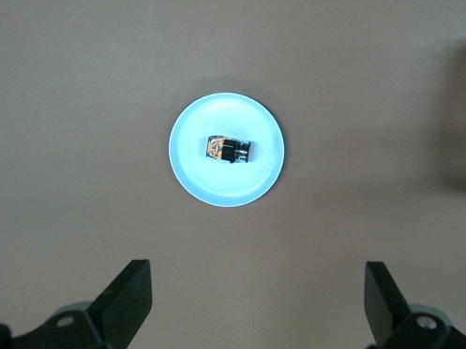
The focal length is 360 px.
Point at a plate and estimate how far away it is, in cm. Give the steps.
Location: (219, 182)
Endpoints: (185, 109), (267, 190)
Size in the image = √((267 - 185)² + (190 - 109)²) = 115 px
Physical size ≈ 18.8 cm
Distance = focal length × physical size / size in the image = 360 × 18.8 / 115 = 58.9 cm
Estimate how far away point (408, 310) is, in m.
0.116
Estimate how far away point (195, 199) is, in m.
0.617
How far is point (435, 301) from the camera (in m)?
0.632
